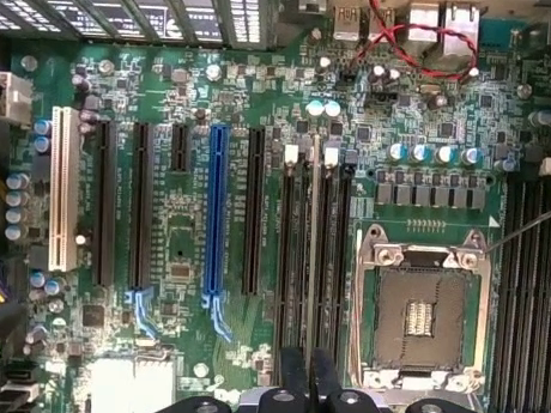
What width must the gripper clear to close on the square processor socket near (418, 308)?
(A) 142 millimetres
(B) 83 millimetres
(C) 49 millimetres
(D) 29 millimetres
C
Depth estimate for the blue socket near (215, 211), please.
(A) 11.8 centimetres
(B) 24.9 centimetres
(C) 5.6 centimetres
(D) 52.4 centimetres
B
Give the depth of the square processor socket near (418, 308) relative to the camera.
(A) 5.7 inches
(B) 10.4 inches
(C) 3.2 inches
B
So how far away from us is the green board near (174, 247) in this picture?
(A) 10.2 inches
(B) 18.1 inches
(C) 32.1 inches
A
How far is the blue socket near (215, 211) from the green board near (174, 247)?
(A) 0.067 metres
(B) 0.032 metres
B
